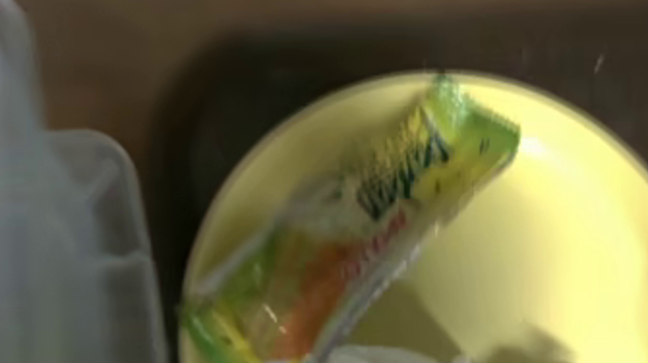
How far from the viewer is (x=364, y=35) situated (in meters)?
0.280

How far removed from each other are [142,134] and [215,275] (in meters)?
0.073

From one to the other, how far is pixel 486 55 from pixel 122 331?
18.8 centimetres

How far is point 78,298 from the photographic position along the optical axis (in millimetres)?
226

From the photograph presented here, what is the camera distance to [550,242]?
0.792 ft

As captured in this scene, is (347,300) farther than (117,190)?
No

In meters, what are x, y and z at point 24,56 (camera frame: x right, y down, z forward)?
(-0.116, -0.048, 0.267)

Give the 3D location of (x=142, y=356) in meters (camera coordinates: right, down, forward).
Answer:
(-0.061, 0.060, 0.219)

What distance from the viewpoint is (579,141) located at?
240 mm

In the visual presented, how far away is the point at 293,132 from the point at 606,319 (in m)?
0.140

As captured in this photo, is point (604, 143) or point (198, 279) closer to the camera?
point (198, 279)

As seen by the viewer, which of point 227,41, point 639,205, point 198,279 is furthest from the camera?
point 227,41

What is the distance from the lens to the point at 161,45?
272 mm

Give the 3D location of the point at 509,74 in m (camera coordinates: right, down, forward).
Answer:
(0.083, -0.048, 0.277)

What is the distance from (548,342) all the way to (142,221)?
158mm

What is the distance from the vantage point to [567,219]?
0.797 ft

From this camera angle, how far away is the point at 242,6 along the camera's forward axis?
0.930 feet

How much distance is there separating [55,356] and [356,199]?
116 millimetres

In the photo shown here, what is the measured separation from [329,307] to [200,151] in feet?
0.270

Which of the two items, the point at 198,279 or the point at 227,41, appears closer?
the point at 198,279

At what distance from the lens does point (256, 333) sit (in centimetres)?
21.2

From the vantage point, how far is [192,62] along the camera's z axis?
0.270 metres

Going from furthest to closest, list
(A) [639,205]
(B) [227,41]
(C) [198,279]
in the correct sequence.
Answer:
(B) [227,41] > (A) [639,205] > (C) [198,279]
